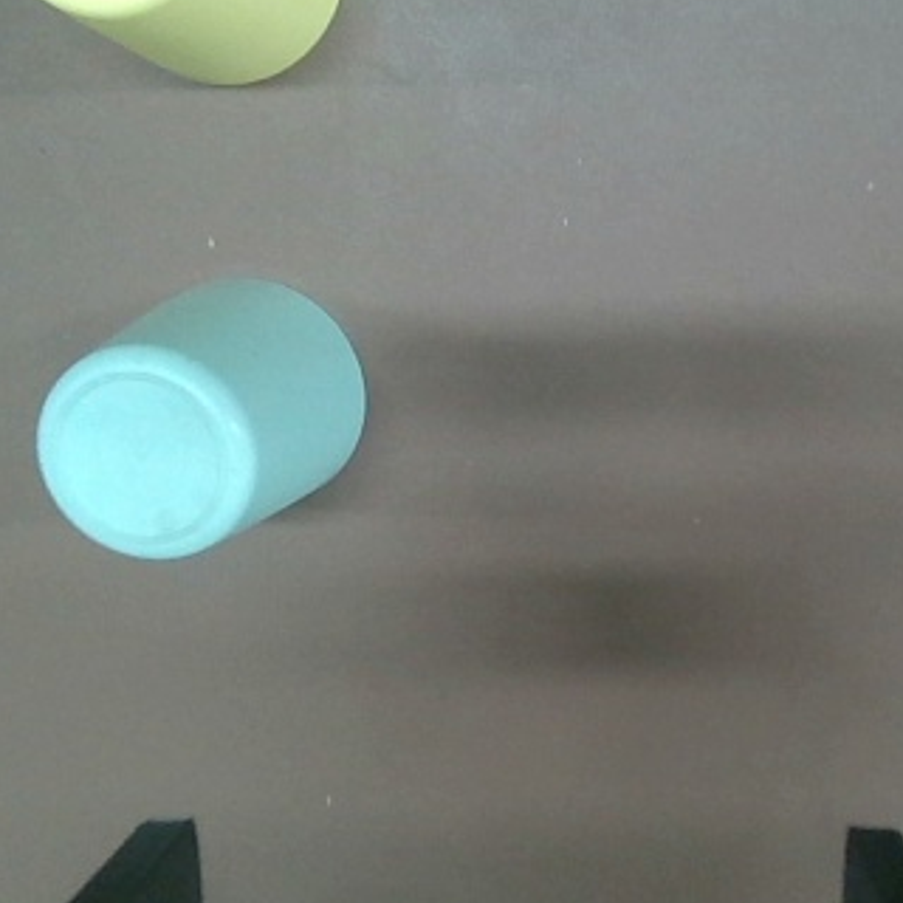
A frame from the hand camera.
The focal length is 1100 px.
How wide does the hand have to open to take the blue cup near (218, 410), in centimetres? 6 cm
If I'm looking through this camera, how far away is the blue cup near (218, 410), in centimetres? 27 cm
